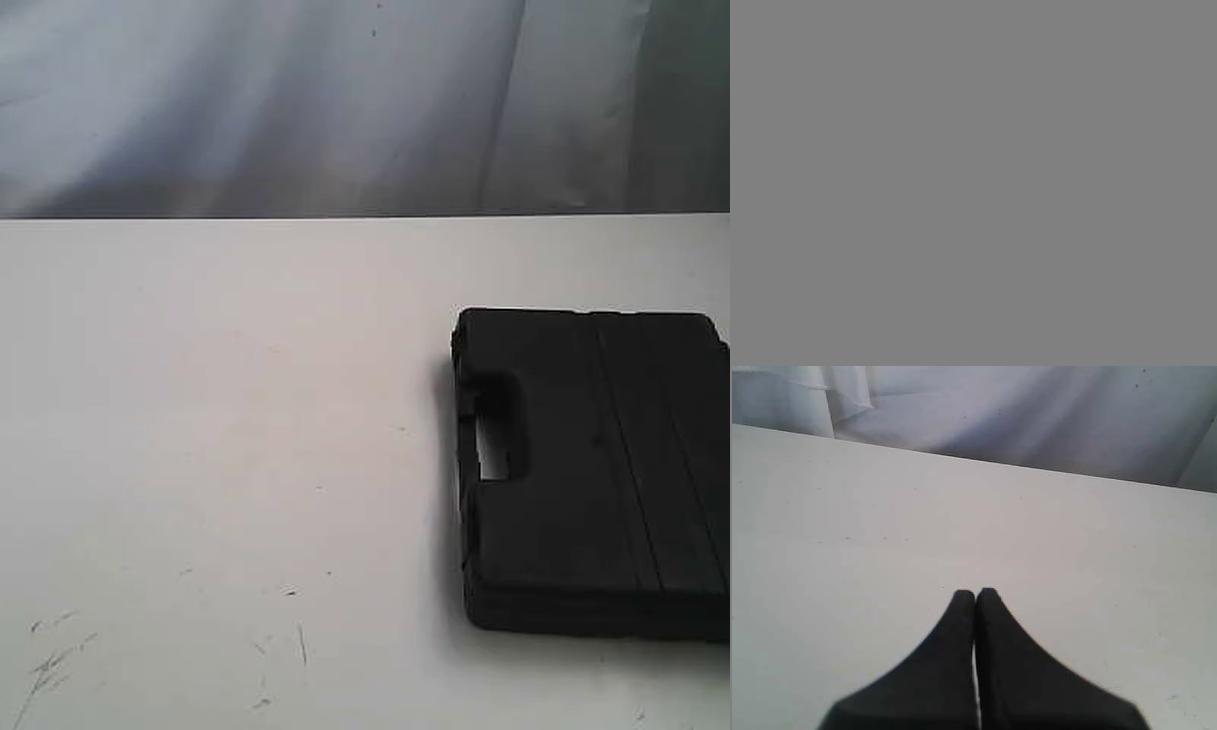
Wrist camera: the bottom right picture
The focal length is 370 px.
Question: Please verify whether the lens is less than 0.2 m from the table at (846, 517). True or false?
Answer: False

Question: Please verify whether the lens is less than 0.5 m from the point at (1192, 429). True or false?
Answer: False

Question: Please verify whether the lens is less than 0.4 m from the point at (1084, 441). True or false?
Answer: False

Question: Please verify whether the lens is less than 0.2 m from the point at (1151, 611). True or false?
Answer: False

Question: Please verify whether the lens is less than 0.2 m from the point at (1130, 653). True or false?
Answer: False

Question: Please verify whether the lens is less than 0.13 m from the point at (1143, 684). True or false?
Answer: False

